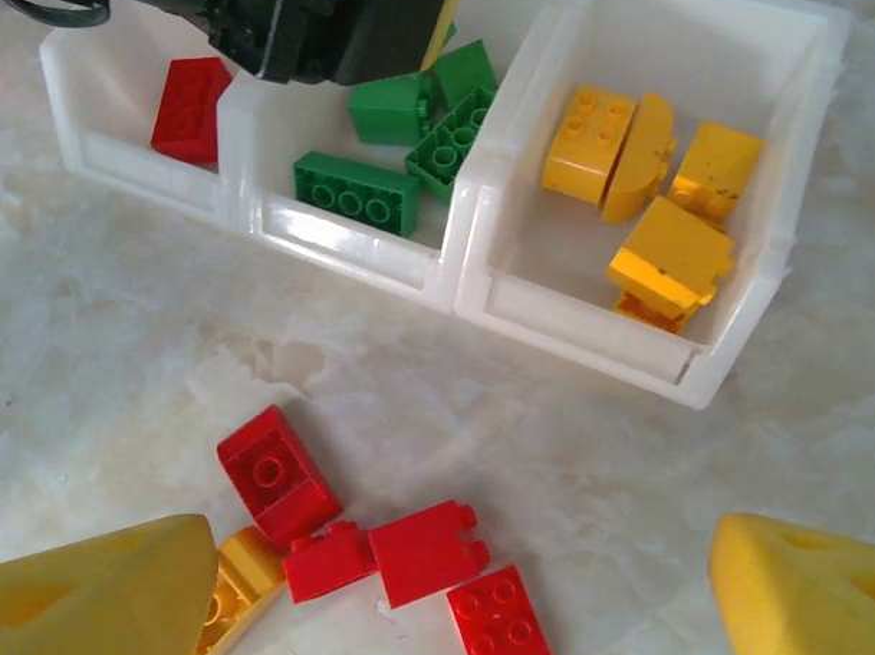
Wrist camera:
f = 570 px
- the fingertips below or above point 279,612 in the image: above
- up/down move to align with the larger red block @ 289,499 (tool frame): down 10 cm
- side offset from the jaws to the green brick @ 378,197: left 4 cm
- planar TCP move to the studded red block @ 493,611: right 1 cm, then down 13 cm
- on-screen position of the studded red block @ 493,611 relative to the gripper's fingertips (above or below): below
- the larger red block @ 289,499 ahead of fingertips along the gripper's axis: 12 cm
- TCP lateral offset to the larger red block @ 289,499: left 8 cm
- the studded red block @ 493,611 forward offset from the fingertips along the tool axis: 9 cm
